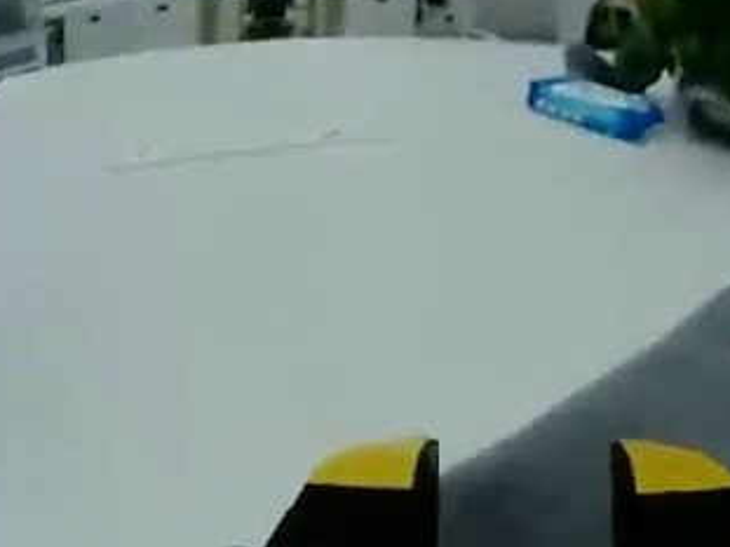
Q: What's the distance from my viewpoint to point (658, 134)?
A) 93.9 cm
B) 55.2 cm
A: B
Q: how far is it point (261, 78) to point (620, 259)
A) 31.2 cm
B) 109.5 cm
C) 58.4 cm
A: C
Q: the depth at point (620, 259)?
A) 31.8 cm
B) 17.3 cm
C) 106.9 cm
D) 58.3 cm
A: A
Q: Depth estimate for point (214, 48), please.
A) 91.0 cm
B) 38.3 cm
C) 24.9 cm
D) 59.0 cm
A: A
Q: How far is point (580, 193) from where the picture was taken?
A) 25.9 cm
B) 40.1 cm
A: B
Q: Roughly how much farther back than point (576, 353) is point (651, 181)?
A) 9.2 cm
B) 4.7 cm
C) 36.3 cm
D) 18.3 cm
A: D
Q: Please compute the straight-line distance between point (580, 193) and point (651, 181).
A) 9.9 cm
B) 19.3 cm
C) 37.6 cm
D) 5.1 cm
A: A
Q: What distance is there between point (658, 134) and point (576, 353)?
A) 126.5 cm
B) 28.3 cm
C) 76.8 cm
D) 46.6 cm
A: D
